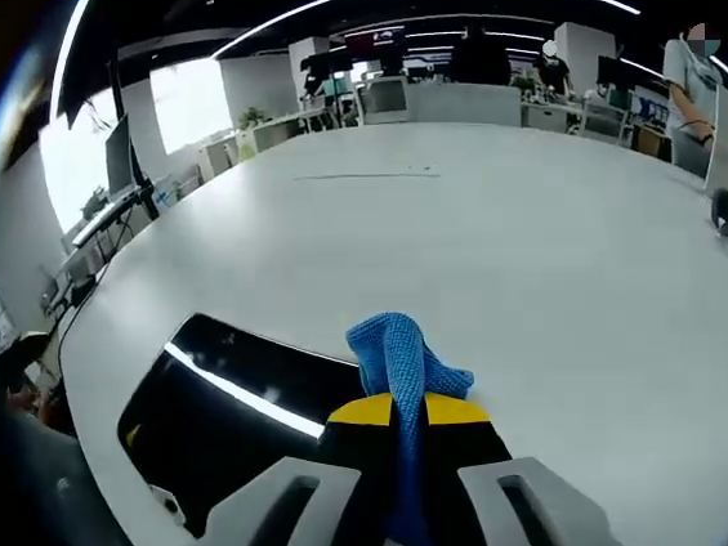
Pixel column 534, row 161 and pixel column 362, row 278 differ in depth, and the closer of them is pixel column 362, row 278.
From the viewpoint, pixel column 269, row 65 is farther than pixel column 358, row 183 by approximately 389.6cm.
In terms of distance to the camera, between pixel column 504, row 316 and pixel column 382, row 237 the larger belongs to pixel column 382, row 237.
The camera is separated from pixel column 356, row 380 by 16.9cm.
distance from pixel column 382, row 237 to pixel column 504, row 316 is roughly 16.6cm
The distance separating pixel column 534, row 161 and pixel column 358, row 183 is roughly 38.0cm.
